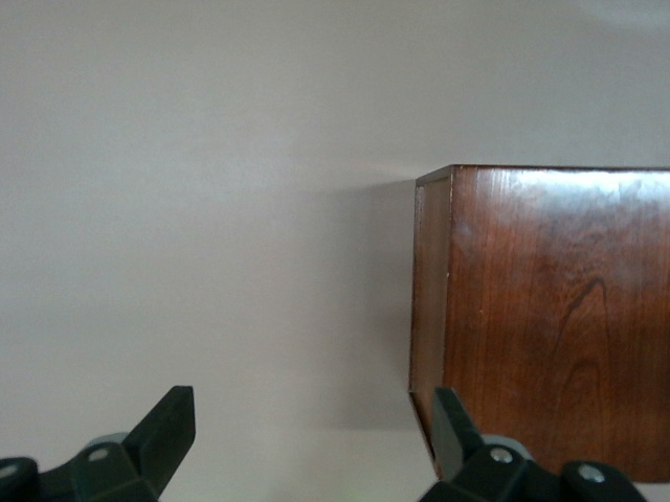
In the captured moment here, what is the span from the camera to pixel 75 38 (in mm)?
605

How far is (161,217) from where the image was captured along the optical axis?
0.635 metres

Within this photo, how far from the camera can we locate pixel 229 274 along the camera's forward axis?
64.4 cm

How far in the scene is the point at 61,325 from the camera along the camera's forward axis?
65.8 cm

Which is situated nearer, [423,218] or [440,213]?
[440,213]

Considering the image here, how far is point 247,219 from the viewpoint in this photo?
0.633 m

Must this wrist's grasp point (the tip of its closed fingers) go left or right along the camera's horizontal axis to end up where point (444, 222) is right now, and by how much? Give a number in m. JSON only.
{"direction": "right", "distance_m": 0.125}

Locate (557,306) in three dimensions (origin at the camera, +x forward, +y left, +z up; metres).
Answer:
(0.424, -0.231, -0.054)

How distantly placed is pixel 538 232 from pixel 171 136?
0.530m

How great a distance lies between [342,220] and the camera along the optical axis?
63.0 centimetres

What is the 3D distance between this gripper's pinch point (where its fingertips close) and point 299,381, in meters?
0.520

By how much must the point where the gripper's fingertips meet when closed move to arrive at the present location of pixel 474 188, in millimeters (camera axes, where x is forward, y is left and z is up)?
(248, -149, 130)

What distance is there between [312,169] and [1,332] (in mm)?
575

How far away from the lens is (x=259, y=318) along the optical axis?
2.135 ft

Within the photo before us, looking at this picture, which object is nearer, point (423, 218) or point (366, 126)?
point (423, 218)

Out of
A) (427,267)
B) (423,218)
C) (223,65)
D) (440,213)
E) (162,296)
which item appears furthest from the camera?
(162,296)

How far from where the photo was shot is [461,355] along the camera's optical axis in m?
0.432

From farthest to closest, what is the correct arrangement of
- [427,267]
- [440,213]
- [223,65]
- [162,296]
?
[162,296] > [223,65] > [427,267] > [440,213]

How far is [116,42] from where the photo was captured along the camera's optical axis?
0.604m

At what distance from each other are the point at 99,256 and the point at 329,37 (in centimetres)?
49.4

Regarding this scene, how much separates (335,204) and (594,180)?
0.343m

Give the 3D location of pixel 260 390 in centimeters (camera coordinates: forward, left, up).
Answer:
(66.5, 12.8, -22.2)

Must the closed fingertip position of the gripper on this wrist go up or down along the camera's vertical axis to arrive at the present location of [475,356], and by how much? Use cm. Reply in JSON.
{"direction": "down", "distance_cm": 4.5}

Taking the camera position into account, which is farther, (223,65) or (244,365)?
(244,365)

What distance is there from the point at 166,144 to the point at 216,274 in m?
0.214

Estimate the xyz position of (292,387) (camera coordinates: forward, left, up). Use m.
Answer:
(0.663, 0.075, -0.216)

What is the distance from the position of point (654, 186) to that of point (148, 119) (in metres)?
0.662
